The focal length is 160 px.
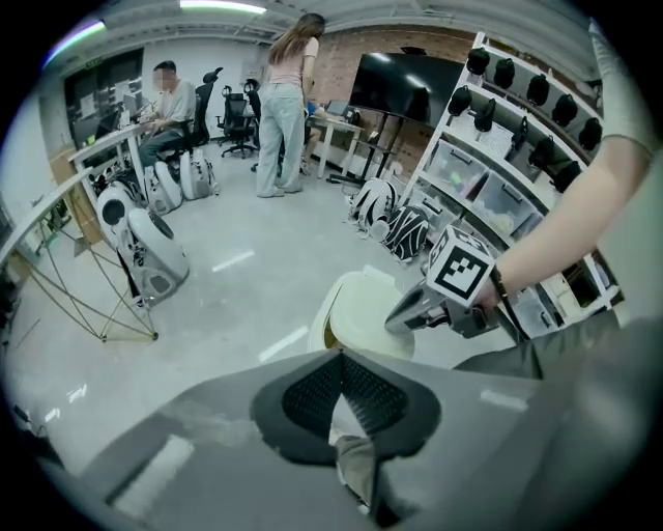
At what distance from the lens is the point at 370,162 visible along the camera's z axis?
67.08 inches

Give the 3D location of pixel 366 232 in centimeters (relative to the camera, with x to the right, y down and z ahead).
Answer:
(27.3, -29.8, 128.5)

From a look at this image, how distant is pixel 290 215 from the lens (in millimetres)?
1206

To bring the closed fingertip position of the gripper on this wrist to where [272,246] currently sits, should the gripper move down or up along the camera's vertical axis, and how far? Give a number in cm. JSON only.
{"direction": "up", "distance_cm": 19.2}

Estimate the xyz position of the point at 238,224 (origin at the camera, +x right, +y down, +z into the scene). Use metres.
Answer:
(-0.683, -0.315, 1.005)

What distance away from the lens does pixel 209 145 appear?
2.43m

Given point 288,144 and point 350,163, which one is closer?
point 288,144

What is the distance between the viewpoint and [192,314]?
56.3cm

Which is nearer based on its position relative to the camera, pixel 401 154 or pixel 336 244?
pixel 336 244

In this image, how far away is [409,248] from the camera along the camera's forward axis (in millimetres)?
1087

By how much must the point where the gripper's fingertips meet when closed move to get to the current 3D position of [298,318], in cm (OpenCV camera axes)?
(-16.9, 18.1, 58.5)

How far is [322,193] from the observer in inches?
63.40

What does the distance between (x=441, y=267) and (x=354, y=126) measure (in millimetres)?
2303

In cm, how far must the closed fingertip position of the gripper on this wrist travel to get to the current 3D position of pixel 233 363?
65.0

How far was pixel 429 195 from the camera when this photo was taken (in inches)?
46.25

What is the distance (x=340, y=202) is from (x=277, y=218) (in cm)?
71.1

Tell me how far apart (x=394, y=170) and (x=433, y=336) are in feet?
5.33

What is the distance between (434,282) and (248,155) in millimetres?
3198

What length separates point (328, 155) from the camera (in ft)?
7.43

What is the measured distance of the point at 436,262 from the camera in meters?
0.16

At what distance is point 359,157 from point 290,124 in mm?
1297

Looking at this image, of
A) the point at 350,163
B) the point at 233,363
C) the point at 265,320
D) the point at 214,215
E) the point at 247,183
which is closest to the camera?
the point at 233,363

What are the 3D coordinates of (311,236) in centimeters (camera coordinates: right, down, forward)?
(-15.9, -22.1, 108.8)

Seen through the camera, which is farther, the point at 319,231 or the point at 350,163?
the point at 350,163

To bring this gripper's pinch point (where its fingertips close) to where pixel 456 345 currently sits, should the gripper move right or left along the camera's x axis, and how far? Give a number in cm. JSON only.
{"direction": "right", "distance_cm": 77.6}

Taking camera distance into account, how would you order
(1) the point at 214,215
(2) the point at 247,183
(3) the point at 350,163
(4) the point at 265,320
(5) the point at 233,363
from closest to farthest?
1. (5) the point at 233,363
2. (4) the point at 265,320
3. (1) the point at 214,215
4. (2) the point at 247,183
5. (3) the point at 350,163

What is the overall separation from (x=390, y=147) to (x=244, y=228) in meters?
1.66
